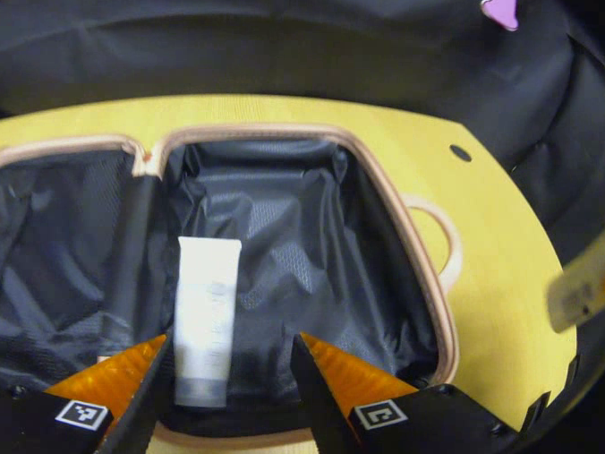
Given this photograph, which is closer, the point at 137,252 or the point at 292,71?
the point at 137,252

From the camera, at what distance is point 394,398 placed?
7.8cm

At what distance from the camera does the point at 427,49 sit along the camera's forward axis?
381mm

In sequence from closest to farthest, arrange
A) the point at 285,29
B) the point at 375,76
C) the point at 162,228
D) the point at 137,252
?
1. the point at 137,252
2. the point at 162,228
3. the point at 285,29
4. the point at 375,76

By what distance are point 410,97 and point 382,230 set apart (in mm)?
403

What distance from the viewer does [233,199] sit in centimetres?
27.3

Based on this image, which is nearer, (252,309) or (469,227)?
(252,309)

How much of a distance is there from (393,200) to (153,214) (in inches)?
7.80

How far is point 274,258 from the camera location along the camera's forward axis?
0.250 m

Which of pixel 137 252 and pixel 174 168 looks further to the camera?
pixel 174 168

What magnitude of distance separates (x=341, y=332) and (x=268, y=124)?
0.232 m

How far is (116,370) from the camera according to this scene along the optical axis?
0.087m

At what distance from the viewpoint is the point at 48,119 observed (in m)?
0.301

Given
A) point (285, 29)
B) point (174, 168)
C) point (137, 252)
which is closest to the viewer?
point (137, 252)

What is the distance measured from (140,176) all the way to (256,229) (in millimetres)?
118

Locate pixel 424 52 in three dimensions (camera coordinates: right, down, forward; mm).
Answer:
(246, -346, 387)

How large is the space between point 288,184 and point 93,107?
36.4 centimetres

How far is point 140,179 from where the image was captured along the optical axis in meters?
0.186

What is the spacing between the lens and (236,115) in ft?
1.228

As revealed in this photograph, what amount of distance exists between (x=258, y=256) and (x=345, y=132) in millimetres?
181

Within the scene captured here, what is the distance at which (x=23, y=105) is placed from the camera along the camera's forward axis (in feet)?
0.887

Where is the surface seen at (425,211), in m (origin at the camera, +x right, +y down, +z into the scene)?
(0.164, -0.021, 0.349)

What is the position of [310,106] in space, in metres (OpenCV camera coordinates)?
(0.021, -0.223, 0.427)
